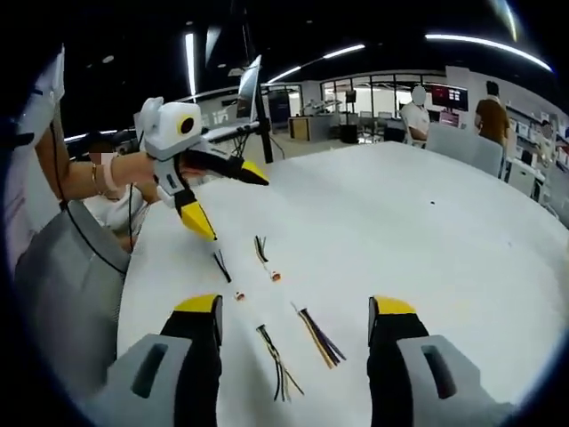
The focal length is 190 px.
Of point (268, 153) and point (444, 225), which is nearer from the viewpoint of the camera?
point (444, 225)

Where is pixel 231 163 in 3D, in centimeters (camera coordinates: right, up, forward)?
(-8.0, 7.5, 24.5)

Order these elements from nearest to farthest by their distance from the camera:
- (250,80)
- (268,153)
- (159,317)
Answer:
(159,317), (250,80), (268,153)

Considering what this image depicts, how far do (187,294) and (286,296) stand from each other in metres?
0.128

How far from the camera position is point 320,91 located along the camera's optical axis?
17.311ft

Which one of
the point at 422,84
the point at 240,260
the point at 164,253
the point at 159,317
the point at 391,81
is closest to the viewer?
the point at 159,317

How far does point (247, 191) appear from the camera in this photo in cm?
45.2

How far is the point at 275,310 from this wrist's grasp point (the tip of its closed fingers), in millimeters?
70

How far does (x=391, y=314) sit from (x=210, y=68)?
514.2cm

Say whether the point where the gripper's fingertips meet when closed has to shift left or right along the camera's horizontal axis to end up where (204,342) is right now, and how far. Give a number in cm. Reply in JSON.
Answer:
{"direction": "left", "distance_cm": 4.8}

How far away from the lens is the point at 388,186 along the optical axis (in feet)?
1.319

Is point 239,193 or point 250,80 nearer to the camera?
point 239,193

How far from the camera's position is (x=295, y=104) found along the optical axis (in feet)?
17.446

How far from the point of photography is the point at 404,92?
340.7 centimetres

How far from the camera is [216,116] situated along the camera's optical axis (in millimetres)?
4562

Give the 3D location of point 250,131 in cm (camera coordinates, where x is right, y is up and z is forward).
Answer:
(-12.7, 27.8, 55.4)

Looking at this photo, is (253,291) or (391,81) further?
(391,81)

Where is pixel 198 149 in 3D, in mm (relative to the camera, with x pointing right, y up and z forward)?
(-129, 97, 232)

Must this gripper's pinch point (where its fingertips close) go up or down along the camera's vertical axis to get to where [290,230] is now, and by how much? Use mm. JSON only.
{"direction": "up", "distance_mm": 34}

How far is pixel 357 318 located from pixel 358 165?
0.496 m

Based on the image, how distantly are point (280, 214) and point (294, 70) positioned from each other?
5.694m

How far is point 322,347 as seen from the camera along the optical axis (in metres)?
0.137

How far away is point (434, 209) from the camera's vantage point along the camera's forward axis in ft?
0.975

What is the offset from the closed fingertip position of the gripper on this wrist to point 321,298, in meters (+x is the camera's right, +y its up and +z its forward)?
(0.022, -0.031, 0.058)

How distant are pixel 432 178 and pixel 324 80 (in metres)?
6.543

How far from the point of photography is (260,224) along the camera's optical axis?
1.056 feet

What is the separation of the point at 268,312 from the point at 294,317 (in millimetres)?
28
